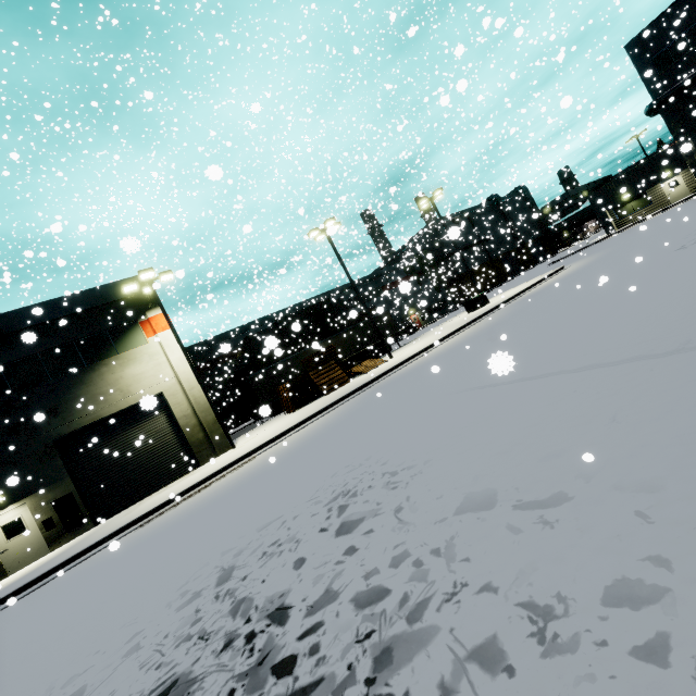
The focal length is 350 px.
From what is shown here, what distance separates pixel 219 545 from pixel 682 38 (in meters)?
48.4

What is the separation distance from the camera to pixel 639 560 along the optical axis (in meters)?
2.06

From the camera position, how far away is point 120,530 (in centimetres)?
1159

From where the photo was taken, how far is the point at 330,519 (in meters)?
4.74

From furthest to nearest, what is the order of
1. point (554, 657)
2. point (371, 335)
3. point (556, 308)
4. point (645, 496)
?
point (371, 335)
point (556, 308)
point (645, 496)
point (554, 657)

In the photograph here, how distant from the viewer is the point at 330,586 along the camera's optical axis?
3.31 meters

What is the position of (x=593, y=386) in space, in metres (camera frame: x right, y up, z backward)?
(3.25, -0.51, -4.61)

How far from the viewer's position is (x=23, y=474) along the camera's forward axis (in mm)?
15656

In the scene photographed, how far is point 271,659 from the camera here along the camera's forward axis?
109 inches

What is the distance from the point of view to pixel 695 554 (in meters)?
1.94

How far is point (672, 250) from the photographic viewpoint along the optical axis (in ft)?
37.0

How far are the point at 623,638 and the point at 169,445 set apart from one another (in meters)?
20.4

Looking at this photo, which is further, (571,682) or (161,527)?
(161,527)

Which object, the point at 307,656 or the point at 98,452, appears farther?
the point at 98,452

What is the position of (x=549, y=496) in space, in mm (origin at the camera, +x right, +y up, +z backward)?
(1735, -1276, -2992)

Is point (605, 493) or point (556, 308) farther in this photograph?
point (556, 308)

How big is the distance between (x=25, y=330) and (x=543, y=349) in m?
22.0

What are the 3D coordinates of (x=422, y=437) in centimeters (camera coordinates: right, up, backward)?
(129, -155, -602)

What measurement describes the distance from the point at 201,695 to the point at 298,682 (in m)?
0.99

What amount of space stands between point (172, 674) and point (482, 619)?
297cm

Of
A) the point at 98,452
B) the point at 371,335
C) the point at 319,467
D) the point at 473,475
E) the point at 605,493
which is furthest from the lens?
the point at 371,335

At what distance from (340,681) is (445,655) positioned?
0.74m

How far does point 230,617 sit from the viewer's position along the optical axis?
3.64 m
